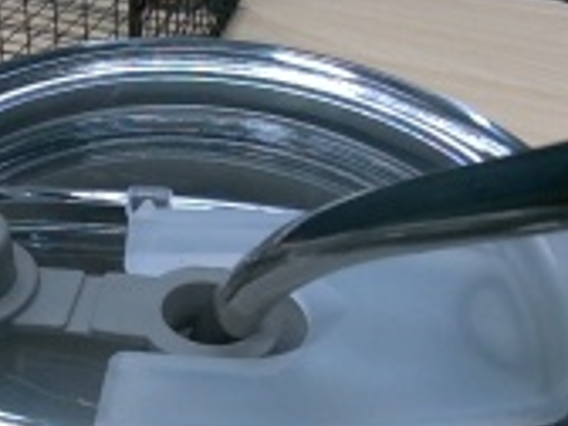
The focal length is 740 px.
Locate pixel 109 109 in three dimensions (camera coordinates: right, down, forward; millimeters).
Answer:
(-25, -15, 107)

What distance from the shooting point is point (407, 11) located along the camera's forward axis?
1.662 ft

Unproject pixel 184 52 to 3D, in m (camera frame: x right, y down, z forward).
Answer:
(-0.015, -0.024, 0.110)

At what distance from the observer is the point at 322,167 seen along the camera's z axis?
0.114 meters

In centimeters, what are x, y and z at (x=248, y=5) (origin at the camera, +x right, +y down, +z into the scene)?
(-2.5, -13.3, 48.9)

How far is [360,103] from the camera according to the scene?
11.1 centimetres

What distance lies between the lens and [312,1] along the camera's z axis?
0.504 meters

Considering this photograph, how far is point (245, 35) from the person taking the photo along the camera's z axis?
45.8 centimetres

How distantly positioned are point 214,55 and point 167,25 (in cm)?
34.7

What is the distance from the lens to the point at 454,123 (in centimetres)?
10.9

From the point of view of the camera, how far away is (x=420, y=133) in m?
0.109

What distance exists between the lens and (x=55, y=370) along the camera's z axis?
0.244 feet

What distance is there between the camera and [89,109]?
10.6 cm
